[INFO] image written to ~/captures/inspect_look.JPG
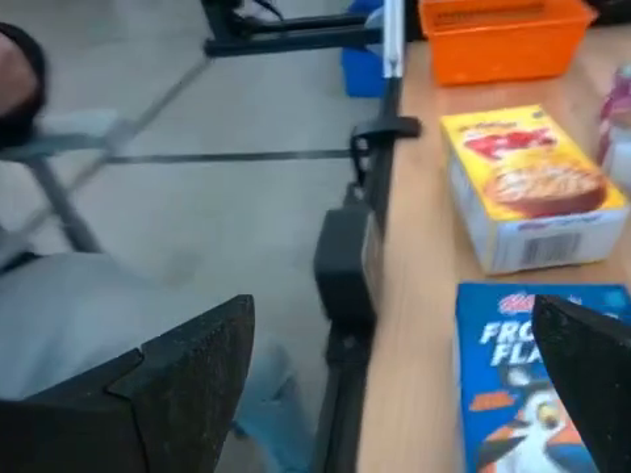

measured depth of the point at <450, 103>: 40.0 centimeters
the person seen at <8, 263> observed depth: 57.6 centimeters
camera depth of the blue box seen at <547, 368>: 9.5 centimeters
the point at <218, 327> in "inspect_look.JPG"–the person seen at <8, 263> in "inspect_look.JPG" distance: 61.5 centimeters
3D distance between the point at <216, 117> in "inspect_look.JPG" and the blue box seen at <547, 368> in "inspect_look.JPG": 244.2 centimeters
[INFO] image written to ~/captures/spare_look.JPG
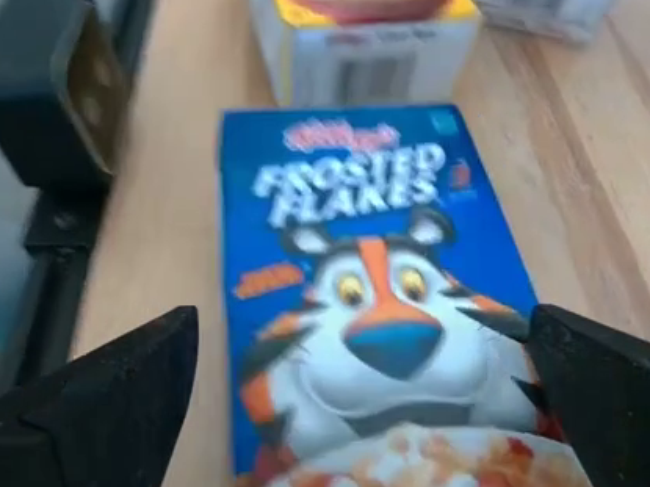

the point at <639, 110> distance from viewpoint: 21.8 centimeters
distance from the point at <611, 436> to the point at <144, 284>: 12.3 centimeters
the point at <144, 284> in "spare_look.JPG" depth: 15.1 centimeters
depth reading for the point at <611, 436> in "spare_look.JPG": 8.3 centimeters
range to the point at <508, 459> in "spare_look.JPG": 9.1 centimeters
